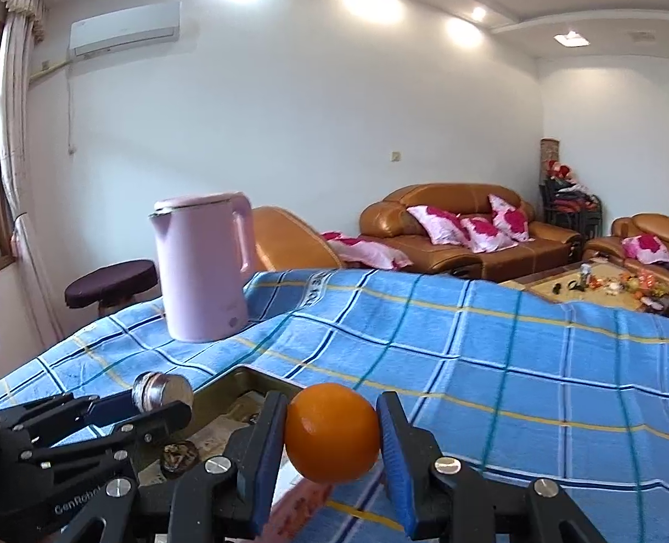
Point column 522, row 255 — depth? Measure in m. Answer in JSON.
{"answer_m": 2.310}
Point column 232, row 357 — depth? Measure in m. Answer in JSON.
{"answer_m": 0.415}
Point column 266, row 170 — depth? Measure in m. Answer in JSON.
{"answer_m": 2.337}
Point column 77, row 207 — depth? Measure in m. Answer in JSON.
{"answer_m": 1.746}
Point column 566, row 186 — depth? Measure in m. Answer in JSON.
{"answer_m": 3.096}
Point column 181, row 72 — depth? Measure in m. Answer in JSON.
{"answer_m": 1.883}
